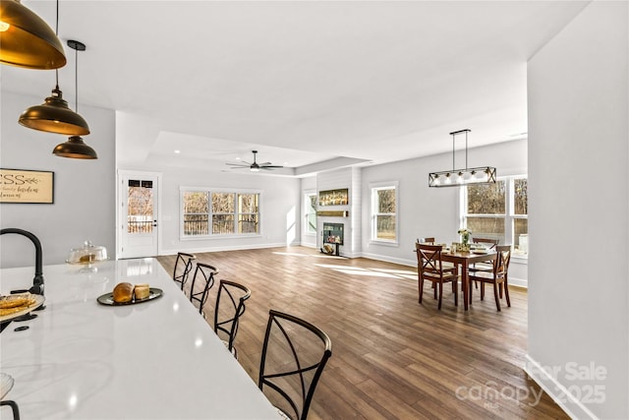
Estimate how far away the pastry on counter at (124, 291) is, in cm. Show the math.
Endpoints: (112, 292), (133, 292)
True size ≈ 11.9 cm
Apparent size = 133 − 112 = 21 px
Focal length ≈ 300 px
Distance = focal length × true size ÷ apparent size = 300 × 11.9 ÷ 21 = 170.0 cm
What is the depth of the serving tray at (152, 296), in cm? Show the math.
Endpoints: (96, 301), (163, 293)
True size ≈ 39.0 cm
Apparent size = √((163 − 96)² + (301 − 293)²) = 67 px
Distance = focal length × true size ÷ apparent size = 300 × 39.0 ÷ 67 = 174.6 cm
